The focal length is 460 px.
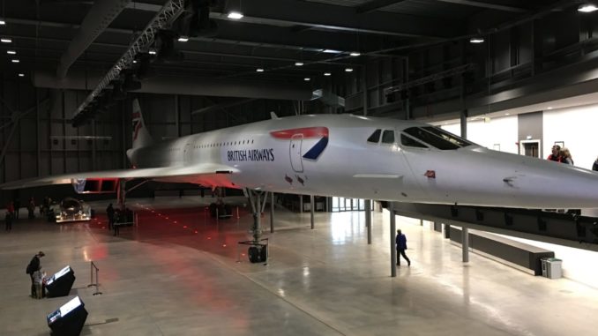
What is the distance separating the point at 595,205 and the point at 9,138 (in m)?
34.4

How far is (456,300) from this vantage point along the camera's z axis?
34.1 ft

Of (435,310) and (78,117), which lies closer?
(435,310)

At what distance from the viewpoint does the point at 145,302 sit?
998 centimetres

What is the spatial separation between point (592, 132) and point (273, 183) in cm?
987

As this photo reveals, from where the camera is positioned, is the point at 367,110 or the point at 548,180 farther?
the point at 367,110

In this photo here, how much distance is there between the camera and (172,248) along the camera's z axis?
16.2m

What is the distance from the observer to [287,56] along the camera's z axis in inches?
815

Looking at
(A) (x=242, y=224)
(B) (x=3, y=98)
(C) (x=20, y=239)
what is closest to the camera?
(C) (x=20, y=239)

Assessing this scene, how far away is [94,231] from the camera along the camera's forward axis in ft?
66.4

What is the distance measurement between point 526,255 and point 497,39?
6.92m

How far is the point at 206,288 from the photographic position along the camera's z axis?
11.1 meters

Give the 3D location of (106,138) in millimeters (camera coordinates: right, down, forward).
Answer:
(-14469, -2185, 34438)

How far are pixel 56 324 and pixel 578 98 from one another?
13.6 m

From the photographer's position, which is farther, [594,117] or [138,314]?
[594,117]

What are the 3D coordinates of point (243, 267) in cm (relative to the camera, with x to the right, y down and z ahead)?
(-160, 289, 1328)

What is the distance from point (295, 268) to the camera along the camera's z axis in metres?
13.3

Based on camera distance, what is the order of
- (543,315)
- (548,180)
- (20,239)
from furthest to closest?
1. (20,239)
2. (543,315)
3. (548,180)

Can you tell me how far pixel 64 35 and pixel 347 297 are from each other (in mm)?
14071

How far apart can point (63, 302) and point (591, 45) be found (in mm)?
13993

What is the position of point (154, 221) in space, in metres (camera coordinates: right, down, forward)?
(-7.29, 2.72, 23.19)

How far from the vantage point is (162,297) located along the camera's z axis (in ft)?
34.0

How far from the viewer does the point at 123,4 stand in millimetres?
10648
